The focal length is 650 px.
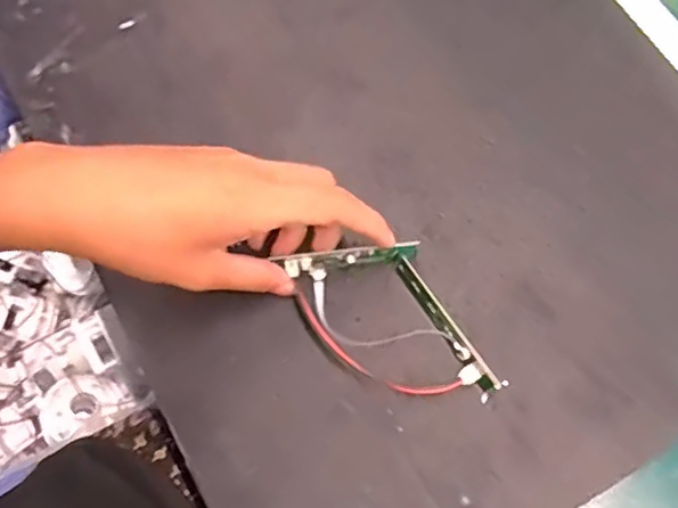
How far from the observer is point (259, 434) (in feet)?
1.139

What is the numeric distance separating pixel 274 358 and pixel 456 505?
0.121m

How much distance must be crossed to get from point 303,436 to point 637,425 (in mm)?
173

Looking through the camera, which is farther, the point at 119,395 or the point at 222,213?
the point at 119,395

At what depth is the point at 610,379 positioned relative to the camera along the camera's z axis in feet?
1.121

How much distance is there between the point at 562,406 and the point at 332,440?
0.122 metres

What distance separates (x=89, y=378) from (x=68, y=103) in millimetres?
296

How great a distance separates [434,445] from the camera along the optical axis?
338 mm

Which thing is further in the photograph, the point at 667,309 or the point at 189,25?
the point at 189,25

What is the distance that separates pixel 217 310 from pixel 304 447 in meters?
0.087

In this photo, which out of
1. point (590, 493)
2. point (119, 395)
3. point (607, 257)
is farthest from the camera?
point (119, 395)

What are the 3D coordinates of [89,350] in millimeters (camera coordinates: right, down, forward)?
(-233, 90, 605)

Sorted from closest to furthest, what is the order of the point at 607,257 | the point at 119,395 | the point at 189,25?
the point at 607,257, the point at 189,25, the point at 119,395

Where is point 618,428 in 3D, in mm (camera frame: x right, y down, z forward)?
(144, 90, 334)

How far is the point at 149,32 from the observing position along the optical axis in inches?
16.48

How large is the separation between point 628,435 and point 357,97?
244 millimetres

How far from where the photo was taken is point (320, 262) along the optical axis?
1.188 feet

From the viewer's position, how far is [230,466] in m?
0.342

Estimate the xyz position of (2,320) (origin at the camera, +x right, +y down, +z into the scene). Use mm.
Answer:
(-361, 72, 697)

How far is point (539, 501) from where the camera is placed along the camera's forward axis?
32.6cm

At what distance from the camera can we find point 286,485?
0.339 m

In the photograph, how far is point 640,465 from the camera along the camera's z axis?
328 mm

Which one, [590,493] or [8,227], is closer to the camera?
[8,227]
